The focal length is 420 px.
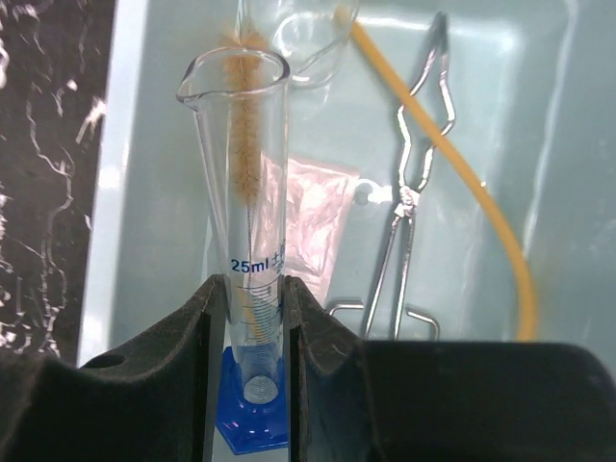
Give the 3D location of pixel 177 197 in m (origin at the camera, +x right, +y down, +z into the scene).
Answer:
(-0.060, -0.015, 0.188)

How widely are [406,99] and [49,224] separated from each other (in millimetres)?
259

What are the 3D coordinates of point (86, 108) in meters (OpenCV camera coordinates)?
(-0.154, -0.085, 0.278)

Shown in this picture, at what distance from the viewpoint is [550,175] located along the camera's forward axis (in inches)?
9.29

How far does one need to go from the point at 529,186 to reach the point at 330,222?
118 millimetres

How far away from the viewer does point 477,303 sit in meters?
0.278

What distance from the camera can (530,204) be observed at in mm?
247

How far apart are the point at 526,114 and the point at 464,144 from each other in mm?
37

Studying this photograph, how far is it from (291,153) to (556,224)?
0.512 ft

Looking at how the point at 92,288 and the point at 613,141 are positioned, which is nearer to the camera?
the point at 92,288

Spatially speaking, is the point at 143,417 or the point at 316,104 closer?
the point at 143,417

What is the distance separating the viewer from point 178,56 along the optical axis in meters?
0.161

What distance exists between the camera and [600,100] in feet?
0.681

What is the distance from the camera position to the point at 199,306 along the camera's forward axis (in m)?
0.107

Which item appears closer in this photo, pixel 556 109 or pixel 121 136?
pixel 121 136

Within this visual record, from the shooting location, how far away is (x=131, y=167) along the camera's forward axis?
5.48 inches

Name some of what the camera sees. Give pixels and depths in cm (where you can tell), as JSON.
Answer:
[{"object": "tan rubber tube", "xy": [476, 186], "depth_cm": 25.3}, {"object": "brush", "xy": [245, 115]}, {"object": "clear beaker", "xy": [305, 34]}, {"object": "white packet", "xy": [312, 217], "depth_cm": 27.7}, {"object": "teal bin", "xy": [113, 144], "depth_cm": 13.6}]

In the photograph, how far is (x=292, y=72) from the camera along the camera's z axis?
267 mm
